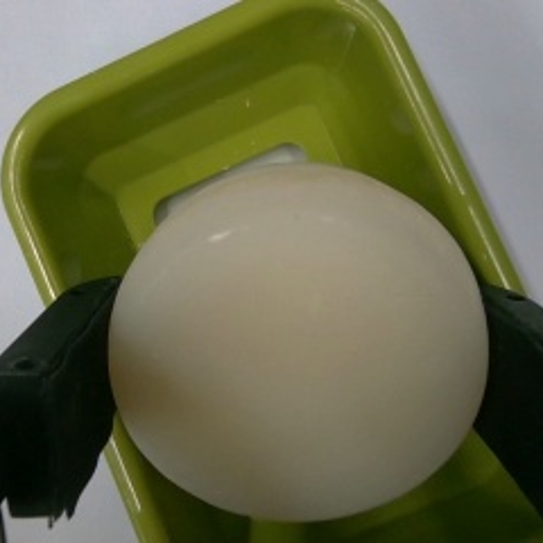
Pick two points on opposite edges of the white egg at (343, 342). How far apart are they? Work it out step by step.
True span ≈ 5.6 cm
Endpoints: (109, 342), (485, 342)
Apparent span = 485 − 109 = 376 px
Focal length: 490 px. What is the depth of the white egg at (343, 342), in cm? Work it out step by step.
Depth = focal length × true span / apparent span = 490 × 5.6 / 376 = 7.3 cm
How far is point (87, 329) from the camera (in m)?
0.074
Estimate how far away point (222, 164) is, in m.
0.126
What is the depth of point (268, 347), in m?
0.068
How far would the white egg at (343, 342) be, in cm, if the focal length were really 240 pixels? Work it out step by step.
Depth = focal length × true span / apparent span = 240 × 5.6 / 376 = 3.6 cm
